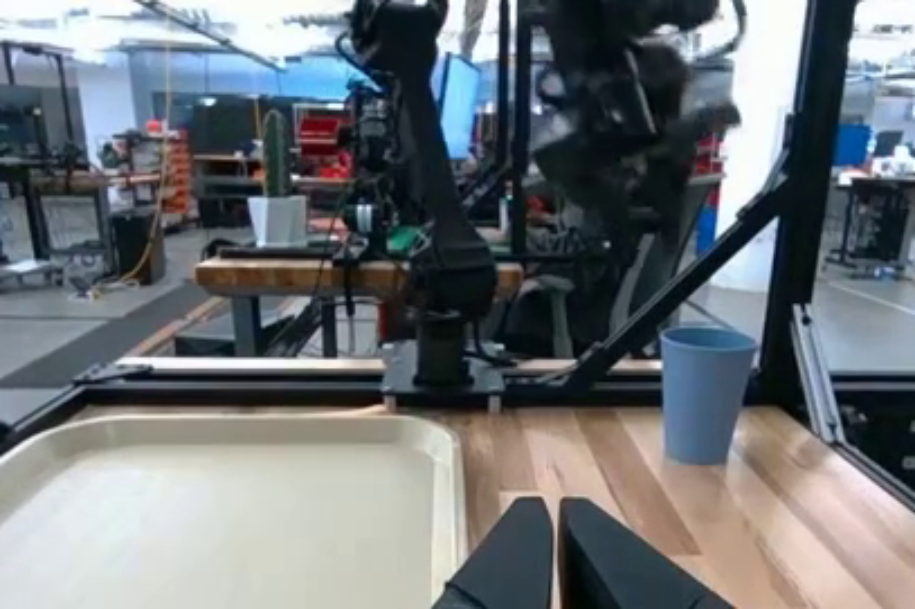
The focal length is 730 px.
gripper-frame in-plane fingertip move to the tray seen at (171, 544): Left 23 centimetres, down 20 centimetres.
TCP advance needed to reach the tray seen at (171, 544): 33 centimetres.
